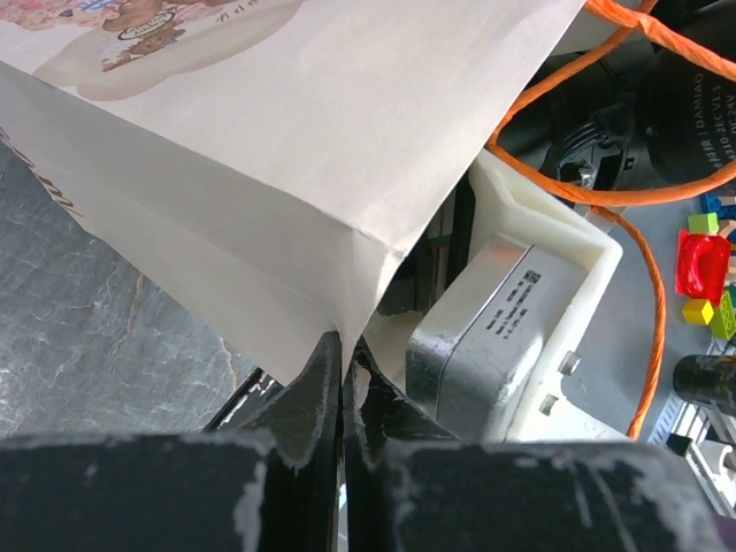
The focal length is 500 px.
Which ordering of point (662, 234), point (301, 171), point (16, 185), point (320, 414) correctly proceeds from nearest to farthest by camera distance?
point (320, 414), point (301, 171), point (16, 185), point (662, 234)

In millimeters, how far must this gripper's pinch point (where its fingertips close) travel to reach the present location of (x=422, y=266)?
40

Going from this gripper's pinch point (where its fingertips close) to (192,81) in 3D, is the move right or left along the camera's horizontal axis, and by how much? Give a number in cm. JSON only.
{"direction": "left", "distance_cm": 3.8}

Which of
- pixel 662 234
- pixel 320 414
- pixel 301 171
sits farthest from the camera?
pixel 662 234

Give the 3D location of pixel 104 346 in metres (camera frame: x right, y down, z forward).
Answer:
(-0.167, 0.045, 0.306)

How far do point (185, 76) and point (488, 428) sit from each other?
4.59 inches

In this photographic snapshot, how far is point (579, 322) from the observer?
4.42 inches

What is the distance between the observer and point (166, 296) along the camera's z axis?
0.327 m

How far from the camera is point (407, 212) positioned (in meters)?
0.100

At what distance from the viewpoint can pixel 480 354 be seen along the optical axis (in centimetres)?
10.5

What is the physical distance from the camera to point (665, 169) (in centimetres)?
16.3

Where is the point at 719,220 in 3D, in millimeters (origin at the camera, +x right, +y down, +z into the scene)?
(506, -80, 732)

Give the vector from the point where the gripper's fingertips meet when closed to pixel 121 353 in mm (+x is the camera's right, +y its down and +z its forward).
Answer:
(-150, 31, 163)

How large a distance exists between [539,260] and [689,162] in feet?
0.230

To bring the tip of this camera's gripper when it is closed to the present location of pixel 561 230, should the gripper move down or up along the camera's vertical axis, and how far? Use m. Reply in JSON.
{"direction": "up", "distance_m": 0.030}

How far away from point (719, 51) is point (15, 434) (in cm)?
36.3

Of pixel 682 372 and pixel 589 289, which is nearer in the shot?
pixel 589 289

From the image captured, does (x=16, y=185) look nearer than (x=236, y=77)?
No

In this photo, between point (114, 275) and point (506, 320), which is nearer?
point (506, 320)

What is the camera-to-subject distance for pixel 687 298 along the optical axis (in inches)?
27.63

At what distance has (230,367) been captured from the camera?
35.2cm

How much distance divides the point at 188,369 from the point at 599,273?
288mm

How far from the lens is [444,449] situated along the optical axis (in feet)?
0.110

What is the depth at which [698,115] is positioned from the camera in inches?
5.49

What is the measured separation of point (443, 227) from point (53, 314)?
25.4cm

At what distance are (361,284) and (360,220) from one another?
1.5cm

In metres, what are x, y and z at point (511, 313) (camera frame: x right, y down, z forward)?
(0.031, 0.008, 0.111)
